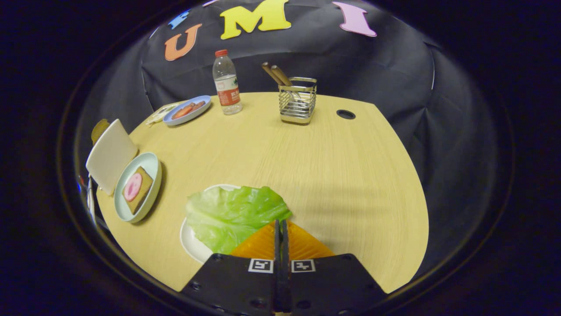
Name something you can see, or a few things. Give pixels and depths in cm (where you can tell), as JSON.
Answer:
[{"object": "white plate", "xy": [193, 245], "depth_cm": 12.3}, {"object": "pale green plate", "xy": [151, 163]}, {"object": "light green lettuce leaf", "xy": [232, 215], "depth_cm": 14.7}, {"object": "water bottle", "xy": [226, 83]}, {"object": "round wooden table", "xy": [328, 166], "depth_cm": 22.9}, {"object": "white toaster", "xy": [109, 155]}]

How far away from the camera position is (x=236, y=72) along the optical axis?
51.6 centimetres

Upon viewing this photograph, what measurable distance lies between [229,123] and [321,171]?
0.274 m

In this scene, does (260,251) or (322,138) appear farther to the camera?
(322,138)

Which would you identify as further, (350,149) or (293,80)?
(293,80)

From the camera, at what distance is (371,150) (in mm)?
251

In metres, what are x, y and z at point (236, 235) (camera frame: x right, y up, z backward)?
(-0.054, -0.095, -0.130)

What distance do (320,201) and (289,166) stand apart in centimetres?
8.3

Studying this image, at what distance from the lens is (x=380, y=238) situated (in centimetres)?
13.2

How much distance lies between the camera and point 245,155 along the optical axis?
25.8 cm

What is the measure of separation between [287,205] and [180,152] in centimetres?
28.0

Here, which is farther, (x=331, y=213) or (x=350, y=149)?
(x=350, y=149)

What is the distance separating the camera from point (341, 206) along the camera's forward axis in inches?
7.01

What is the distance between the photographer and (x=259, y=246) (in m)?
0.087

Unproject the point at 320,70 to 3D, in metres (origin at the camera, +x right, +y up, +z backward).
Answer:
(0.152, 0.439, -0.464)

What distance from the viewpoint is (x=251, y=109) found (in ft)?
1.296

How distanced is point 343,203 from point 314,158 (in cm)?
10.2

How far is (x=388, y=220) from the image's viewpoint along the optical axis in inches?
5.85
